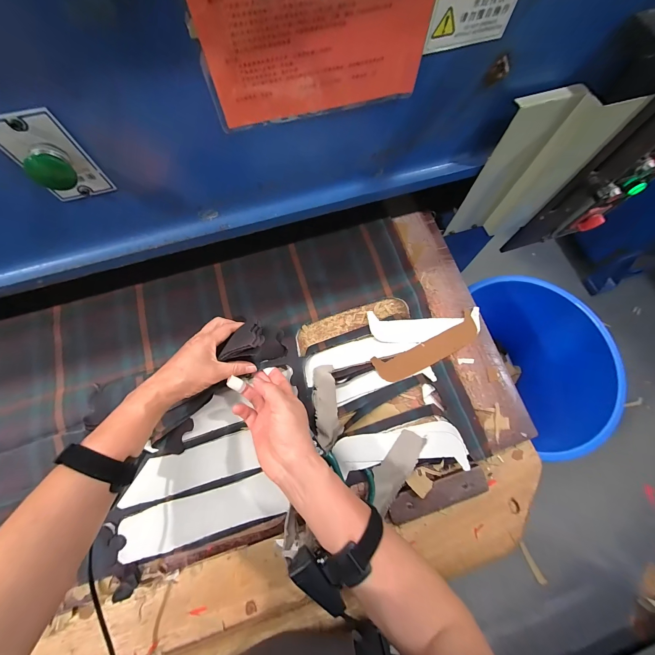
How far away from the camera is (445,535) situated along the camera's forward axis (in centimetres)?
43.3

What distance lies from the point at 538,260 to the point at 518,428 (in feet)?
4.957

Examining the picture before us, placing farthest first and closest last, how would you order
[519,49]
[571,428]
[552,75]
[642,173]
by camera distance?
[571,428] > [642,173] > [552,75] > [519,49]

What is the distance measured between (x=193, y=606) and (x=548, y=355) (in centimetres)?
128.6

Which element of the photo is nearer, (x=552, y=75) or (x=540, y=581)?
(x=552, y=75)

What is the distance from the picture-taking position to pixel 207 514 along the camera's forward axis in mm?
407

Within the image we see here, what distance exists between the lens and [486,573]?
1.338 meters

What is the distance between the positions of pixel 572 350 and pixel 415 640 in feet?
3.527

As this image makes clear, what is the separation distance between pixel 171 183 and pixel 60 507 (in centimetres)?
36.0

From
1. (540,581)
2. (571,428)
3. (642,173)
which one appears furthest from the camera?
(540,581)

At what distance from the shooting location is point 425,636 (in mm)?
282

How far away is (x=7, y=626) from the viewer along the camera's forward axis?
0.222m

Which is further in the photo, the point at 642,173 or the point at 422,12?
the point at 642,173

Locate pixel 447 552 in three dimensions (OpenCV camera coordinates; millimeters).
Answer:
(178, 333, 427)

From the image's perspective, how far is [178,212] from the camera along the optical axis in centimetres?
39.2

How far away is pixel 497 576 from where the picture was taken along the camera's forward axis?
1322 mm

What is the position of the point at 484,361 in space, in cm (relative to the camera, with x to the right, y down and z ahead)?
(26.2, 5.7, 48.0)

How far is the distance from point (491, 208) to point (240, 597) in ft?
2.570

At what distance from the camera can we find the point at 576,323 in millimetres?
962

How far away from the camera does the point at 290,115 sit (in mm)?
317

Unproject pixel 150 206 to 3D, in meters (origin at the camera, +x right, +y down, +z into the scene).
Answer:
(-0.229, -0.157, 0.372)

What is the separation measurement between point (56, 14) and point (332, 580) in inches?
21.46

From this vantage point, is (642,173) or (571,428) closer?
(642,173)
